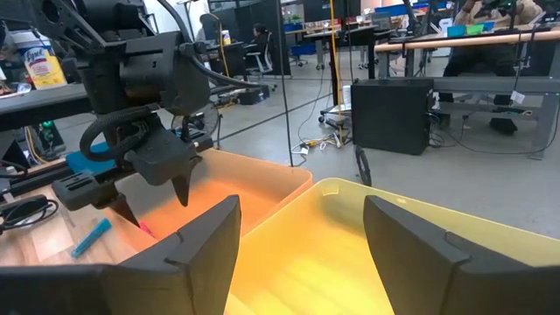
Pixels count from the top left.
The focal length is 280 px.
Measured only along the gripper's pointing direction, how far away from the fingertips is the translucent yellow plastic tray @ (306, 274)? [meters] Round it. Close to 0.14m.
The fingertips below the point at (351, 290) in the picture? No.
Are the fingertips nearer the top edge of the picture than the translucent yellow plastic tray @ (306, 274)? Yes.
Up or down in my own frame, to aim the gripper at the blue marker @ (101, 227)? Shift down.
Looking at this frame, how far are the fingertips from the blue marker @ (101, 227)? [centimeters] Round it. I'd put it at 42cm.
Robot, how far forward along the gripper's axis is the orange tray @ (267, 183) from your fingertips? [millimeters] 285mm forward.
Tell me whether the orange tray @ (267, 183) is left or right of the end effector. Left, no doubt.
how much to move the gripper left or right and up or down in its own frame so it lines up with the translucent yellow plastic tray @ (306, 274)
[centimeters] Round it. The gripper should go 2cm right and 16cm down.
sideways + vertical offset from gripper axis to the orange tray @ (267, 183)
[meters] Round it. The gripper should go 0.03m left and 0.13m down.
